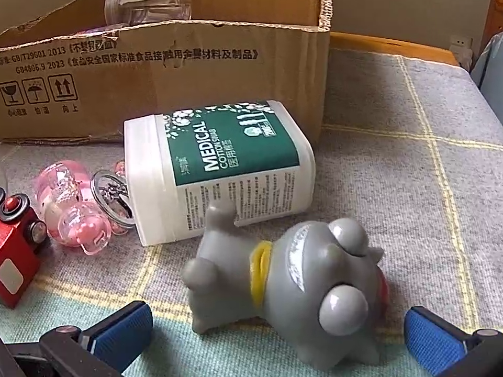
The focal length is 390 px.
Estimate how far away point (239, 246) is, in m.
0.129
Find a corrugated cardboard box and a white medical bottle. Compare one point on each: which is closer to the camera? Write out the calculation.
Corrugated cardboard box: at (58, 76), depth ~ 20.4 cm
White medical bottle: at (250, 154), depth ~ 16.3 cm
Depths: 16.3 < 20.4
Closer to the camera: white medical bottle
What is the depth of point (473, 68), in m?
1.063
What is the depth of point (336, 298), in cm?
10.8
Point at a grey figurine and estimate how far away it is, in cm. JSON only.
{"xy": [317, 284], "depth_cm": 11.1}
